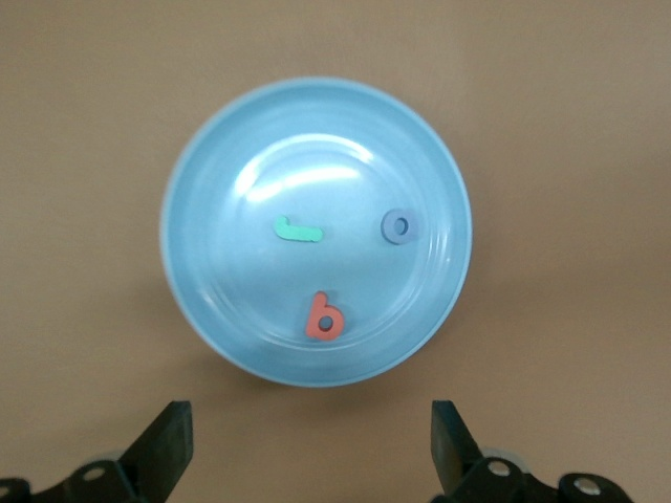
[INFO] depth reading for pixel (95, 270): 0.270 metres
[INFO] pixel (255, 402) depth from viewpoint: 0.293 metres
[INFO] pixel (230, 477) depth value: 0.299 metres
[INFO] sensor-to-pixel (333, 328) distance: 0.282 metres
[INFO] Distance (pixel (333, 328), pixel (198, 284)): 0.095 metres
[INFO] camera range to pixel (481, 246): 0.297 metres
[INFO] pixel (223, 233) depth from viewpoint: 0.267 metres
